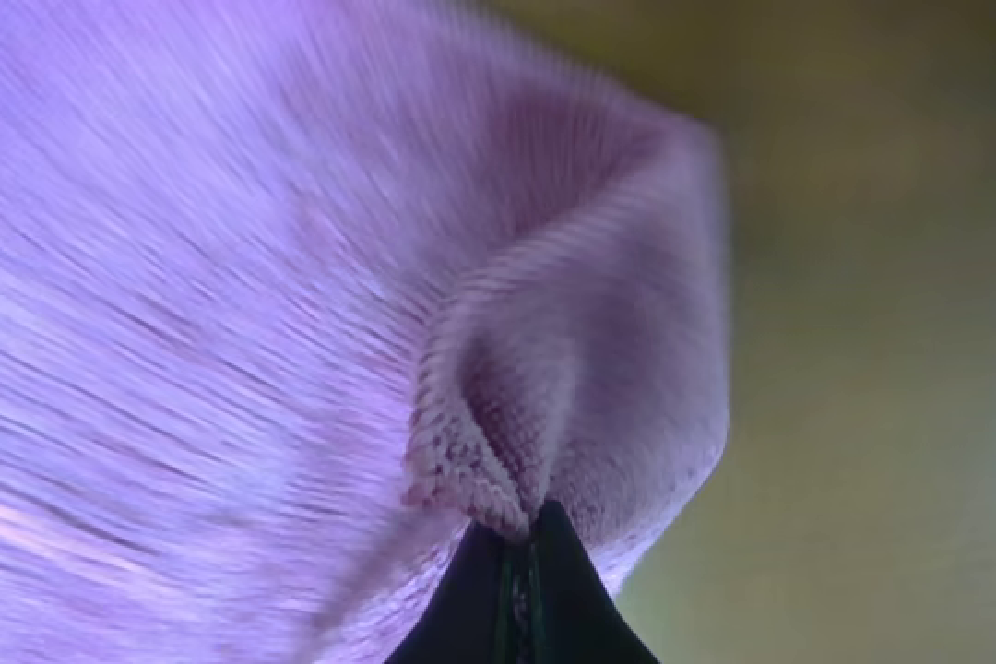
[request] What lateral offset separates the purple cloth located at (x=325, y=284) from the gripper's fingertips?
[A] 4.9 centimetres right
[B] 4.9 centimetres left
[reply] B
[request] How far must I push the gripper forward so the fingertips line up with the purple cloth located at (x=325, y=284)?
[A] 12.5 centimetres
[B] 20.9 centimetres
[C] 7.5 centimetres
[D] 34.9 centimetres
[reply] C
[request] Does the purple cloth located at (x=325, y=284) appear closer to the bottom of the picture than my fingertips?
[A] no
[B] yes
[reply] A
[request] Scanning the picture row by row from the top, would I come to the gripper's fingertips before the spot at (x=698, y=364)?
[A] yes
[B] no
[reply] B
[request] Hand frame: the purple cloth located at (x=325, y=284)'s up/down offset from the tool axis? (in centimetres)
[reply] 1.7 centimetres up.
